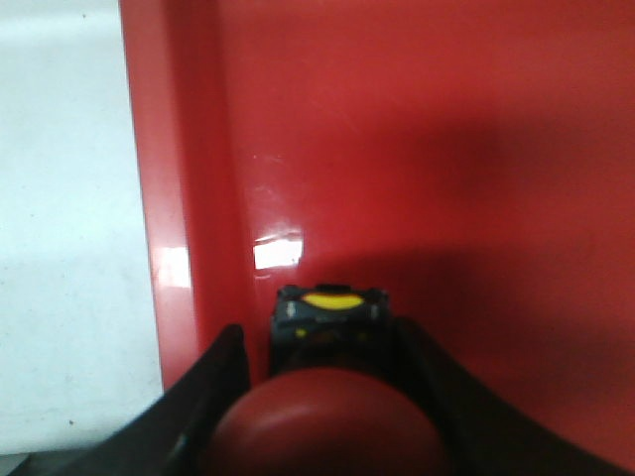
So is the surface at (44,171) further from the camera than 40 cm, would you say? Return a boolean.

false

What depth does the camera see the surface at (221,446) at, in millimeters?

Somewhere near 74 mm.

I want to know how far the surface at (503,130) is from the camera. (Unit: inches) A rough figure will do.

Close to 7 in.

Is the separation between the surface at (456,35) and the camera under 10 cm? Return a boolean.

false

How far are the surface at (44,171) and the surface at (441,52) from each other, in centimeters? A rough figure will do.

It comes to 15 cm.

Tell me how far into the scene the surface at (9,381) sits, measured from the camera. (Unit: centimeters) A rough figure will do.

The depth is 17 cm.

